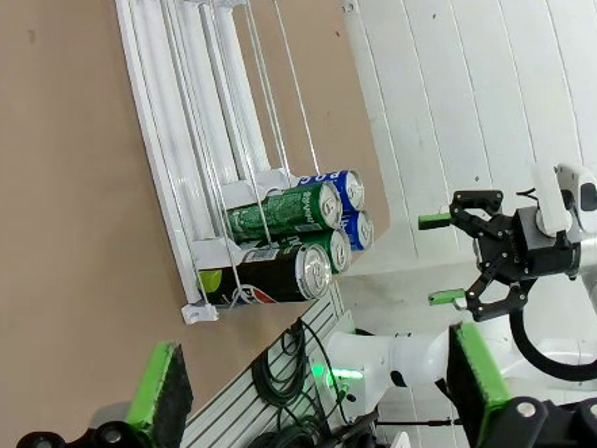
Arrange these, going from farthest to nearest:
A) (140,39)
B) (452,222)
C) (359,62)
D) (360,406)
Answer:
(359,62) > (360,406) > (452,222) > (140,39)

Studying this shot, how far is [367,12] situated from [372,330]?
1469 millimetres

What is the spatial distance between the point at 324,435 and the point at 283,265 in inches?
26.84

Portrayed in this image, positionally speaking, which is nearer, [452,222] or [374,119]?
[452,222]

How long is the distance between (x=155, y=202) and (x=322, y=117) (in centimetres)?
45.9

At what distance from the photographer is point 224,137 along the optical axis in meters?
0.60

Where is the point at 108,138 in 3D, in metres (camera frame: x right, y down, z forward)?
(-0.184, -0.080, 0.447)

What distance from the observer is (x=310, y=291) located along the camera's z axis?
0.46 metres

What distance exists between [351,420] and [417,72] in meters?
1.44

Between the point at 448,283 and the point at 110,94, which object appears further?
the point at 448,283

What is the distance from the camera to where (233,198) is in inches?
22.71

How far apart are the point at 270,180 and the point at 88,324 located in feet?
1.03

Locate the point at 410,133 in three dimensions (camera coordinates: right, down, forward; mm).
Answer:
(475, -383, 2019)

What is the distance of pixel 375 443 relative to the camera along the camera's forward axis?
3.781 feet

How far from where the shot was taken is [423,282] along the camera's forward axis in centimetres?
213.5

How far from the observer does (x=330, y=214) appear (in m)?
0.53

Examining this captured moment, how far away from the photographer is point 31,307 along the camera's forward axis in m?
0.36

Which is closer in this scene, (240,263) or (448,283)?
(240,263)

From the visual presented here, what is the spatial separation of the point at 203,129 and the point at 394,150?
5.272 ft

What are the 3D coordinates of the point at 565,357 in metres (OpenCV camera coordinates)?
(0.468, 0.246, 0.763)

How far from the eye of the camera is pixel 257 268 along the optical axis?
18.66 inches

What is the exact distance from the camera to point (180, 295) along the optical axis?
1.676ft

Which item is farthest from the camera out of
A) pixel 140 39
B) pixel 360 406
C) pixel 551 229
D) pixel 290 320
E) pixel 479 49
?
pixel 479 49
